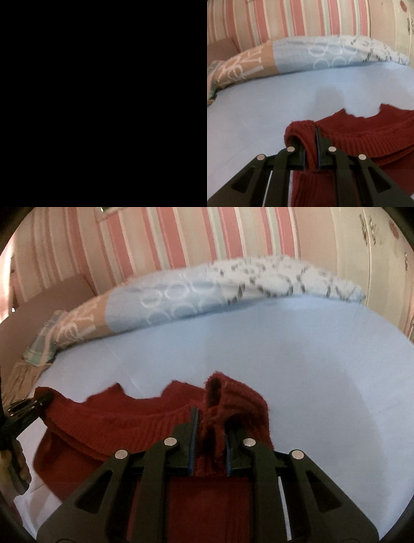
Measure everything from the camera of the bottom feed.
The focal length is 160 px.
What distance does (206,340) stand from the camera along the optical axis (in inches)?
16.05

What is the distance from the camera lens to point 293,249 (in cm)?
101.0

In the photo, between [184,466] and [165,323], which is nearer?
[184,466]

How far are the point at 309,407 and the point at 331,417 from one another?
4.2cm

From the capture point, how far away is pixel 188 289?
0.516 m

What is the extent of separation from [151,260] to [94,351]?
1151 millimetres

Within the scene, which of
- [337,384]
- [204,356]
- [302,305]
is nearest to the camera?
[337,384]

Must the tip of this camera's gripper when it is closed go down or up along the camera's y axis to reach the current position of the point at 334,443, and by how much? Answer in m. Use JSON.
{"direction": "down", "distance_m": 0.065}

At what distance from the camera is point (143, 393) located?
30.2 centimetres

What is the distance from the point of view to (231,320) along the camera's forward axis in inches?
18.53

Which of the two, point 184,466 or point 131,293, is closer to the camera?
point 184,466

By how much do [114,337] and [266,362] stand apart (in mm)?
605

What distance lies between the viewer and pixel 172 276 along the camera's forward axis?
1.993ft

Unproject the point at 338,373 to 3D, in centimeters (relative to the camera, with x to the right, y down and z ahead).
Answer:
(26.1, 0.3, 23.9)

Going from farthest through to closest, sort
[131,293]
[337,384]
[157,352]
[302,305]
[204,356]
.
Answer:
[131,293]
[302,305]
[157,352]
[204,356]
[337,384]

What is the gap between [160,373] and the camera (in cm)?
34.1

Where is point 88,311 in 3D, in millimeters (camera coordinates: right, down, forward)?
(-591, -304, 587)

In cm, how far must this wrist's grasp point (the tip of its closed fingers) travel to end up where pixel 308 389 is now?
20.3

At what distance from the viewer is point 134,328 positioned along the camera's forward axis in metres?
0.584

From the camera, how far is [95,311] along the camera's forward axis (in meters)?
0.572

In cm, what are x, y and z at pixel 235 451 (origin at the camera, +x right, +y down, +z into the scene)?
(1.4, 4.0, 7.3)

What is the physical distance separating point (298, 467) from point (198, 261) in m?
1.551

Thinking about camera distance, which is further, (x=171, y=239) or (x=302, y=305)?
(x=171, y=239)

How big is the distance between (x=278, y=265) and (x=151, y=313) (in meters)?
0.638

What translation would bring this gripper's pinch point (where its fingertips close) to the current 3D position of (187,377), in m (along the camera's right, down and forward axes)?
(-0.041, -0.025, 0.186)

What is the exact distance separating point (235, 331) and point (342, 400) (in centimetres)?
31.1

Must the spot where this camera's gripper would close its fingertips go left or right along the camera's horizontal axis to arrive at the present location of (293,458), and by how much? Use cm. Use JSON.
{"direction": "right", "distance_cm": 4.2}
